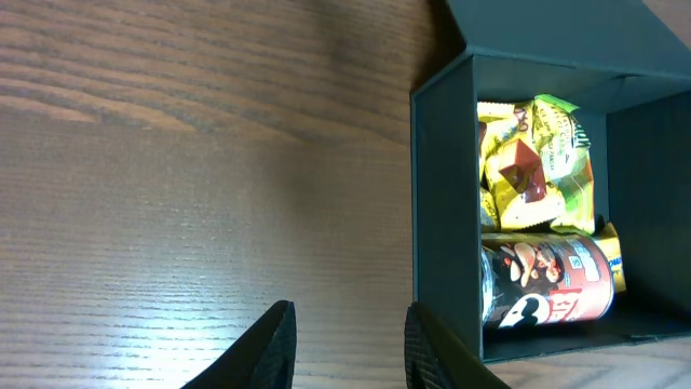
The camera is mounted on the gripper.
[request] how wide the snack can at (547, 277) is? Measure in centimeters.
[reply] ~5.8 cm
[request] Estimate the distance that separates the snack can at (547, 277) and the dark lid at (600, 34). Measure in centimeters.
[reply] ~18.0 cm
